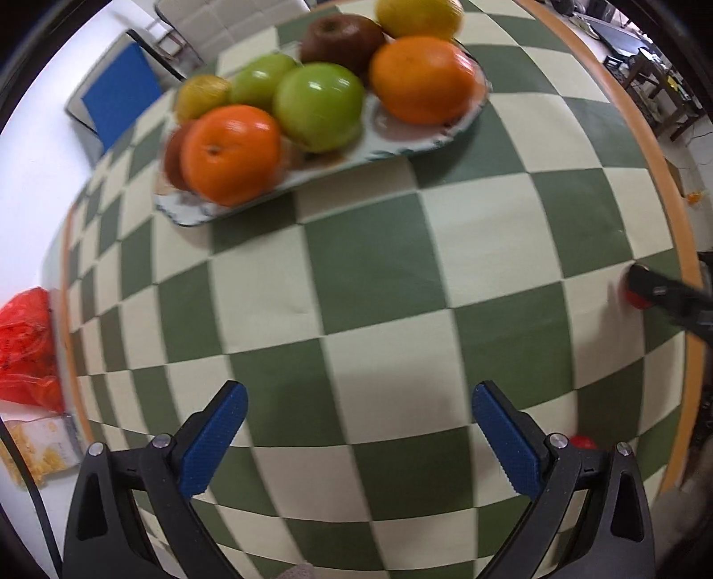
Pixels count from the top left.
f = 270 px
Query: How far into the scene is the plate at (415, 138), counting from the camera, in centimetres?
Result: 15.2 cm.
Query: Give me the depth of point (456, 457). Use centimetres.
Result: 15.7 cm.
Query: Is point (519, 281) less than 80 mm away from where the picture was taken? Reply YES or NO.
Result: NO.
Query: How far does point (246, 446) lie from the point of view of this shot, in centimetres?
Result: 18.7 cm.
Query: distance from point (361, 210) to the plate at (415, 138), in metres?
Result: 0.061 m.
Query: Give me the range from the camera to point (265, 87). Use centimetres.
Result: 13.6 cm.
